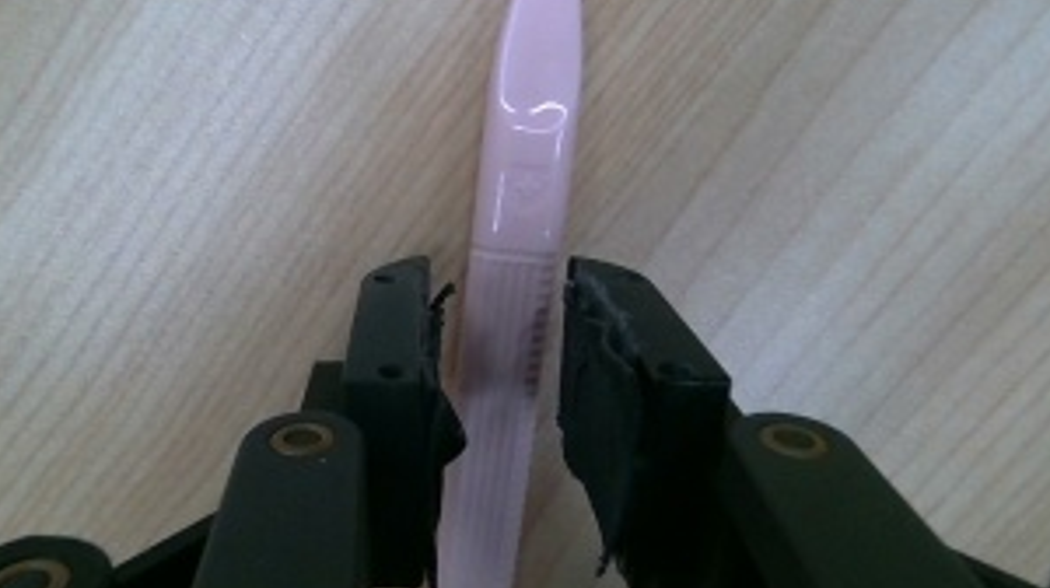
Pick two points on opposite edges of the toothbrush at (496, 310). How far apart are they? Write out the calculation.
Physical size ≈ 1.0 cm
Edge pixels: (467, 307), (546, 316)
Size in pixels = √((546 − 467)² + (316 − 307)²) = 80 px
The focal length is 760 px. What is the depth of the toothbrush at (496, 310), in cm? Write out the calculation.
Depth = focal length × physical size / size in pixels = 760 × 1.0 / 80 = 9.5 cm
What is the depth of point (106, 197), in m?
0.108
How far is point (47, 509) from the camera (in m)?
0.119
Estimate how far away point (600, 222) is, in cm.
11.0
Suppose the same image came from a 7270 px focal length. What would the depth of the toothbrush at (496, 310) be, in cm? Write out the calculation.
Depth = focal length × physical size / size in pixels = 7270 × 1.0 / 80 = 90.9 cm
